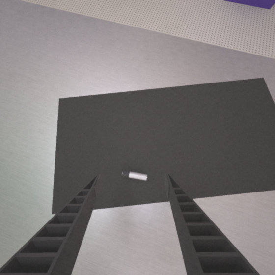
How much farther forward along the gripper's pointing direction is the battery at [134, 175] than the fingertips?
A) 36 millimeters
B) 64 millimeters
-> B
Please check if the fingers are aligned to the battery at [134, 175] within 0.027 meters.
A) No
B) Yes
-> A
